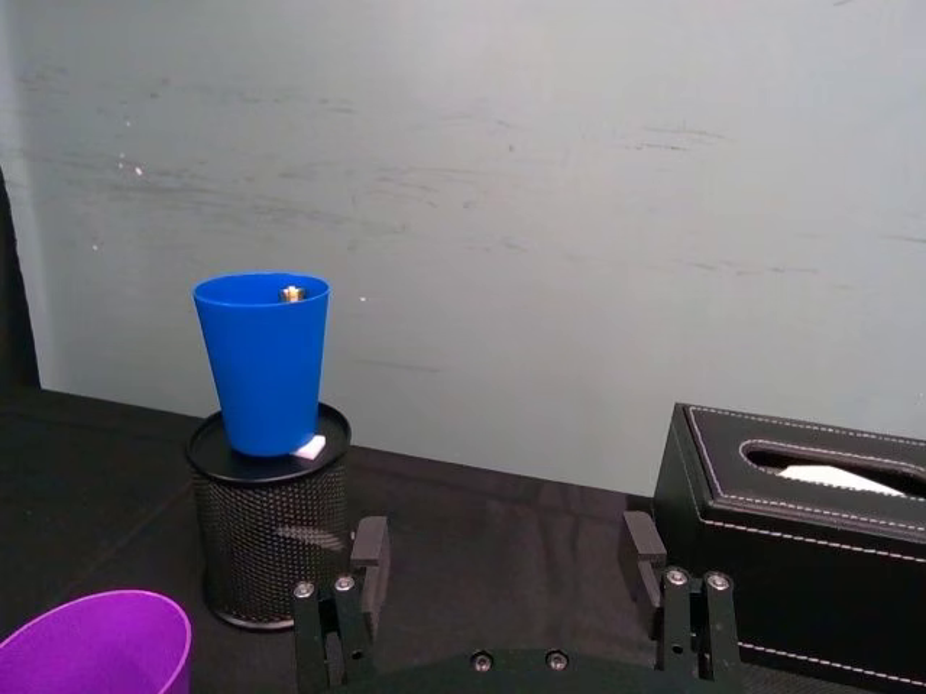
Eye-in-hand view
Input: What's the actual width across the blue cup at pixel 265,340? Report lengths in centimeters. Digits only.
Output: 5.0
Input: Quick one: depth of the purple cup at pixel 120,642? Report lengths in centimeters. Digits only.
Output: 20.8
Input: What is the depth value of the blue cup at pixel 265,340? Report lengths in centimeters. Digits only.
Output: 25.3
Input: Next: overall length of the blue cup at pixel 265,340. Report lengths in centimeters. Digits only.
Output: 9.4
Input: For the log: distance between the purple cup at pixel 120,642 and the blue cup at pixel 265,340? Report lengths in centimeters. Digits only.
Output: 12.7
